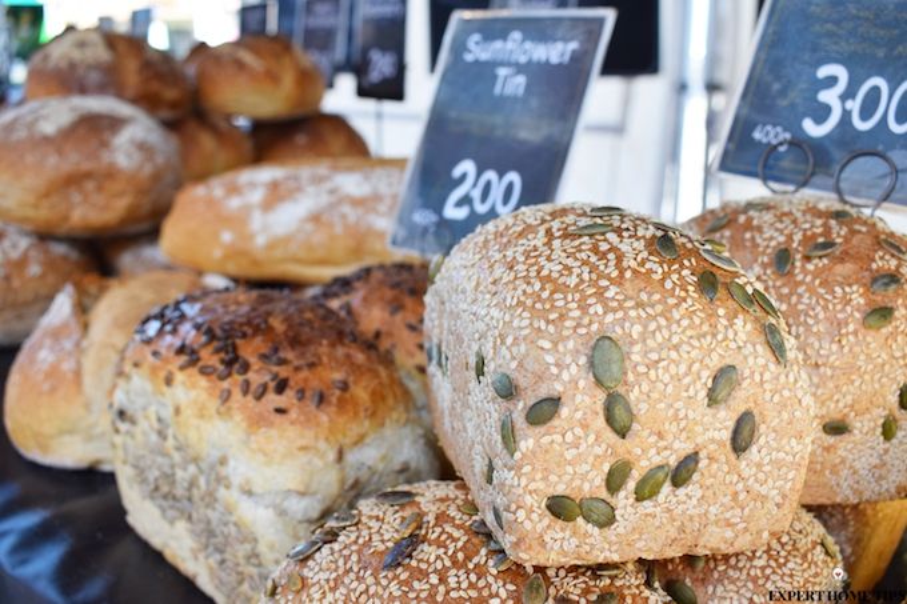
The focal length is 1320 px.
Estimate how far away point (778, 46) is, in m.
0.48
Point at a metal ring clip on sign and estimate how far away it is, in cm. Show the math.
Position in the image: (867, 155)
Endpoints: (835, 175), (896, 176)
Size in the image = sqrt((896 - 835)**2 + (176 - 175)**2) = 61 px
Real size ~ 2.1 cm
Depth = focal length * real size / size in the image = 1320 * 2.1 / 61 = 45.4 cm
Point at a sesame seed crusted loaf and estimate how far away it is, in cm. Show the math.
Position in the image: (614, 390)
Endpoints: (440, 270), (792, 512)
Size in the image = sqrt((792 - 440)**2 + (512 - 270)**2) = 427 px
Real size ~ 11.8 cm
Depth = focal length * real size / size in the image = 1320 * 11.8 / 427 = 36.5 cm
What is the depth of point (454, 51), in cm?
55.9
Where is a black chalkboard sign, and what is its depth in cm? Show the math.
Position in the image: (498, 119)
Endpoints: (418, 250), (578, 10)
Size in the image = sqrt((578 - 418)**2 + (250 - 10)**2) = 288 px
Real size ~ 11.7 cm
Depth = focal length * real size / size in the image = 1320 * 11.7 / 288 = 53.6 cm
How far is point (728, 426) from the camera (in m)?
0.36
